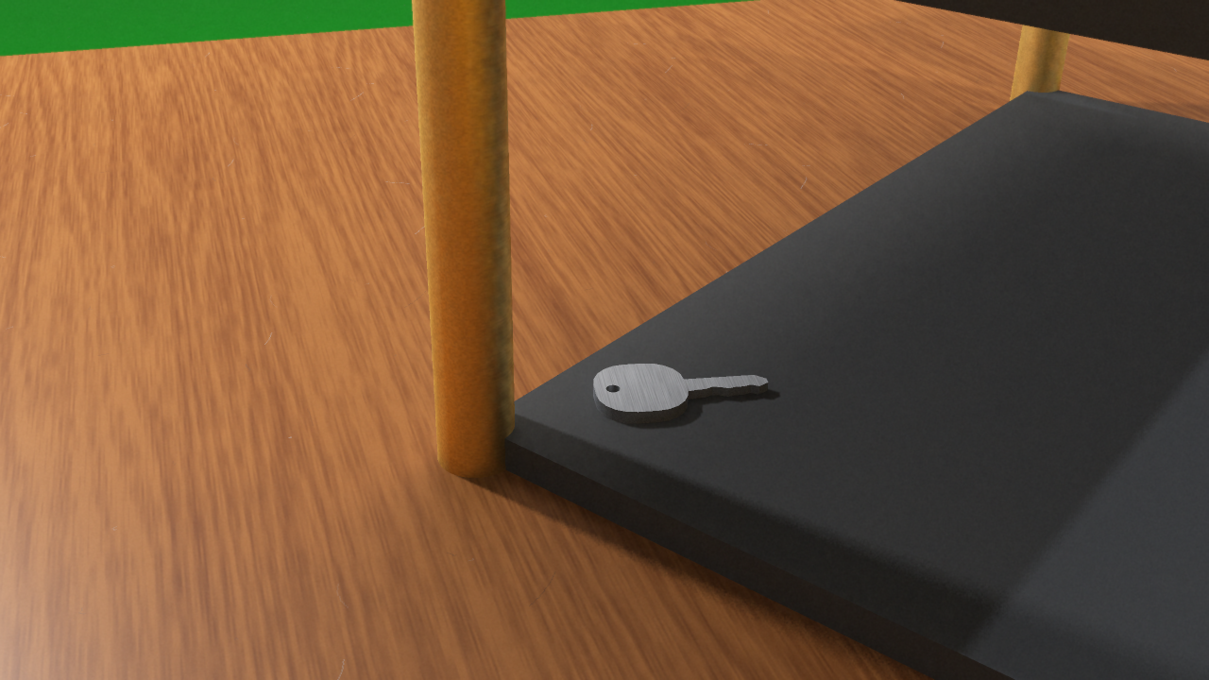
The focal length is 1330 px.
The key at (660, 391) sits 37 centimetres from the camera.
Point (487, 603) is at a depth of 32 centimetres.
Depth comparison of point (1057, 566) and point (714, 270): the farther is point (714, 270).
Out of point (9, 467) and point (156, 32), the one further from the camera is point (156, 32).
Of point (485, 245) and point (1074, 20), the one farther from the camera is point (485, 245).
From the key at (660, 391) to point (485, 245) it is 8 centimetres.
